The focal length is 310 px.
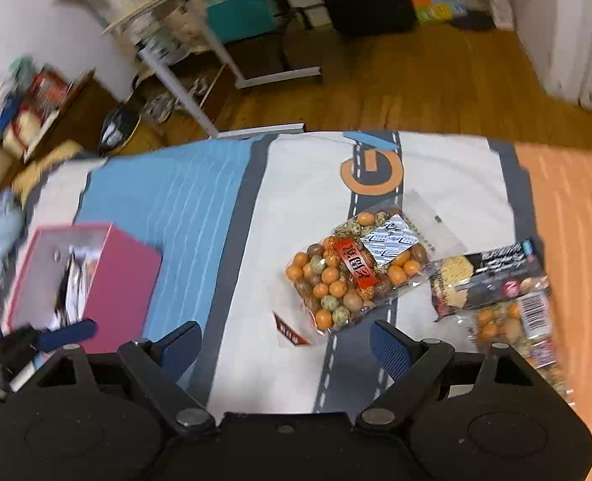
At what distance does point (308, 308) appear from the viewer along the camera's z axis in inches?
11.24

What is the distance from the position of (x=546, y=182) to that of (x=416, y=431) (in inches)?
13.77

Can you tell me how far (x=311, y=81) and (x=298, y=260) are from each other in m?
1.065

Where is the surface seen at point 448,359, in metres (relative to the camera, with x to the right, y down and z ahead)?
(0.045, 0.034, 0.080)

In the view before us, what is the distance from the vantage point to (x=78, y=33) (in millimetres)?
1112

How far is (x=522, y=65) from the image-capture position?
0.835 meters

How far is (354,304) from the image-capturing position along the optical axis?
27.2 cm

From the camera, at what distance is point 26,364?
15.8 centimetres

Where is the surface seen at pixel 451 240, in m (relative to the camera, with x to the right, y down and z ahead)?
(0.153, -0.001, 0.283)

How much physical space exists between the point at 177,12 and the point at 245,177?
1.184 meters

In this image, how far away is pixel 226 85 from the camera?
1.151m

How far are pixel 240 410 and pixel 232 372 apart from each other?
0.142 ft

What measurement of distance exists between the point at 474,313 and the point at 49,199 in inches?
40.92

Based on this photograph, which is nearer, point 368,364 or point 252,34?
point 368,364

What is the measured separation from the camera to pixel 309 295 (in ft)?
0.949

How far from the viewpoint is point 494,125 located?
78.9cm

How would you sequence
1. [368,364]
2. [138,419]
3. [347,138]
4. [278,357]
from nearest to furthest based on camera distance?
[138,419] < [368,364] < [278,357] < [347,138]

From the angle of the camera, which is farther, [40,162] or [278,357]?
[40,162]

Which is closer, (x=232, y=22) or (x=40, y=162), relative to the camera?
(x=40, y=162)

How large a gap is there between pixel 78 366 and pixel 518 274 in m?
0.307

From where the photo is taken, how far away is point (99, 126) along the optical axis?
1096mm

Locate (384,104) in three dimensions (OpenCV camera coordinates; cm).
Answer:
(30.0, -46.2, 96.8)

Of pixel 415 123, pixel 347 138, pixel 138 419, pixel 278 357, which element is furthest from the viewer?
pixel 415 123
